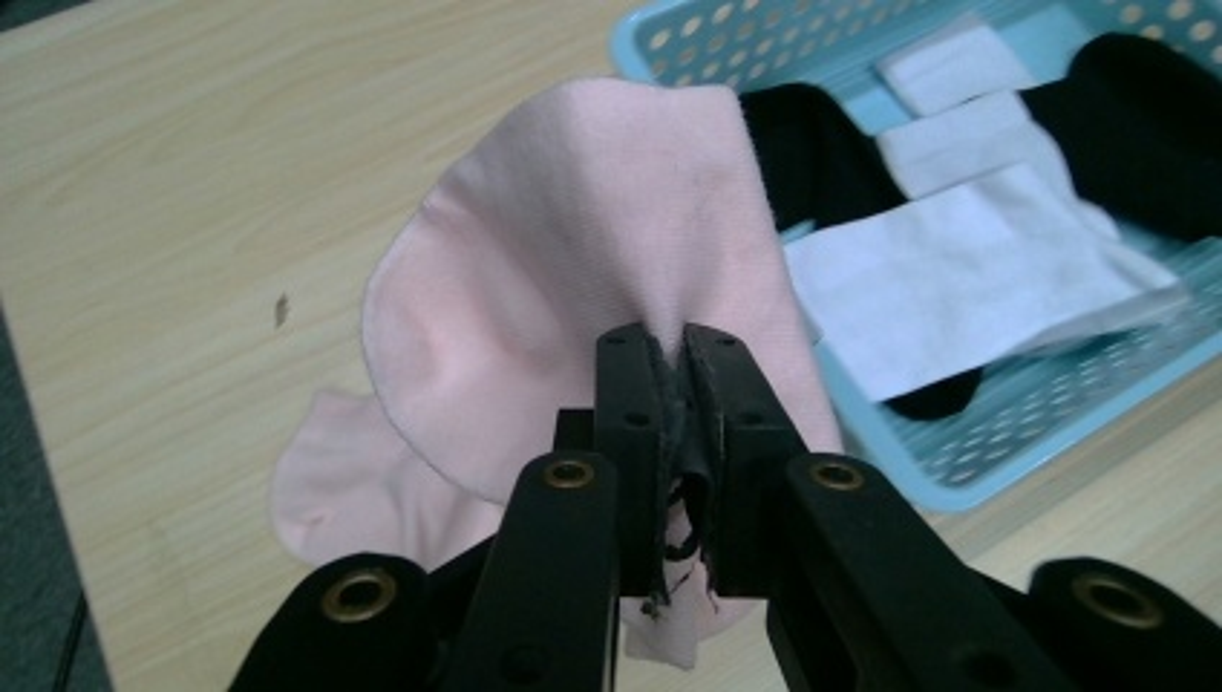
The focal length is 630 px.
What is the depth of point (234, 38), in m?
0.336
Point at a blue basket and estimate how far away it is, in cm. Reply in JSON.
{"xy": [747, 44], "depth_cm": 28.6}
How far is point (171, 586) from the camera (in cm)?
25.6
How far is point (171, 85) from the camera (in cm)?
32.7
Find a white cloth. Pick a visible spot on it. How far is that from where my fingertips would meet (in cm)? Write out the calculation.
Where the fingertips would meet: pixel (664, 387), depth ≈ 11.4 cm
White cloth: pixel (972, 278), depth ≈ 27.7 cm
Ahead = object depth − fingertip depth = 27.7 − 11.4 = 16.3 cm
Right of the fingertips ≈ 15.1 cm
Down from the fingertips ≈ -3.8 cm
Total distance = √(ahead² + right² + down²) = √(16.3² + 15.1² + (-3.8)²) = 22.5 cm
